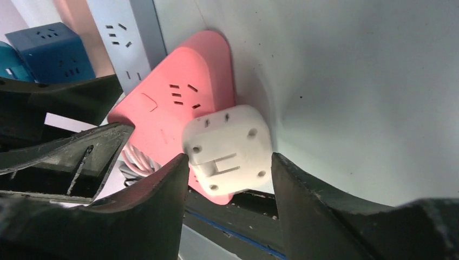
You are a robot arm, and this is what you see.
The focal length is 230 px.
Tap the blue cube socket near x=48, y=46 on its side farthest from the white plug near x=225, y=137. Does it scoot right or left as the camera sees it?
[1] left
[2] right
2

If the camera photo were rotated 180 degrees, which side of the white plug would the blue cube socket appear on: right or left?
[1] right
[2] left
1

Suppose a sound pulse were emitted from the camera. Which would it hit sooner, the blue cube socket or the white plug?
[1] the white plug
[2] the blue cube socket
1

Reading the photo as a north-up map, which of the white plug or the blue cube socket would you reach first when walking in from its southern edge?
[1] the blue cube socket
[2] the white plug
2

